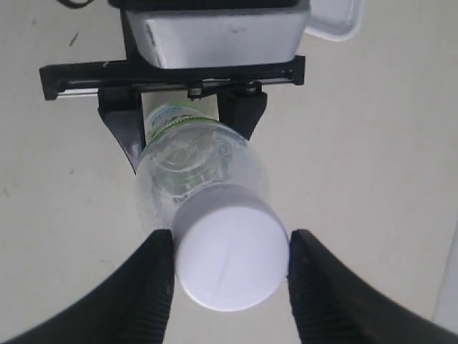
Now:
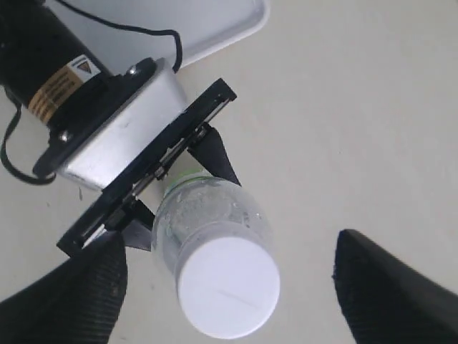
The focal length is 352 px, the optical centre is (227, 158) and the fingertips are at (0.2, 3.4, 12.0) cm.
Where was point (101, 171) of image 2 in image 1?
[171, 51]
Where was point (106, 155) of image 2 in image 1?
[189, 41]
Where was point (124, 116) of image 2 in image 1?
[241, 21]
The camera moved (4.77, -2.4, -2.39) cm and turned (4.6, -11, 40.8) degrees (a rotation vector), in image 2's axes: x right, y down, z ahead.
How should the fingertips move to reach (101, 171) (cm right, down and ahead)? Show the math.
Match in image 1: (171, 51)
Lens distortion: small
Without the rotation = (171, 51) rotated by (-4.6, 11, -40.8) degrees = (190, 119)
Shift in x = 190 - 101 = 89 px
Pixels from centre = 190 - 227 = -37 px
Depth = (focal length * move right - pixels from centre * move ahead) / shift = (352 * 4.77 - (-37) * (-2.39)) / 89 = (1679.04 - 88.43) / 89 = 1590.61 / 89 = 17.9 cm
Right of the camera = (x - centre x) * depth / focal length = (101 - 227) * 17.9 / 352 = -6.4 cm
Down from the camera = (y - centre y) * depth / focal length = (171 - 158) * 17.9 / 352 = 0.7 cm
From the fingertips = (right, down, depth) - fingertips = (-6.4, 0.7, 17.9) - (0.2, 3.4, 12.0) = (-6.6, -2.7, 5.9) cm
Would closing now pinch that exact spot? no
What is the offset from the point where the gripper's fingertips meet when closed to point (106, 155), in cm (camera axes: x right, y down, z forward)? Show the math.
Match in image 1: (189, 41)
Lens distortion: small
Without the rotation = (189, 41) rotated by (-4.6, 11, -40.8) degrees = (196, 100)
Shift in x = 196 - 106 = 90 px
Pixels from centre = 196 - 227 = -31 px
Depth = (focal length * move right - pixels from centre * move ahead) / shift = (352 * 4.77 - (-31) * (-2.39)) / 90 = (1679.04 - 74.09) / 90 = 1604.95 / 90 = 17.8 cm
Right of the camera = (x - centre x) * depth / focal length = (106 - 227) * 17.8 / 352 = -6.1 cm
Down from the camera = (y - centre y) * depth / focal length = (155 - 158) * 17.8 / 352 = -0.2 cm
From the fingertips = (right, down, depth) - fingertips = (-6.1, -0.2, 17.8) - (0.2, 3.4, 12.0) = (-6.3, -3.6, 5.8) cm
Would closing now pinch that exact spot? no
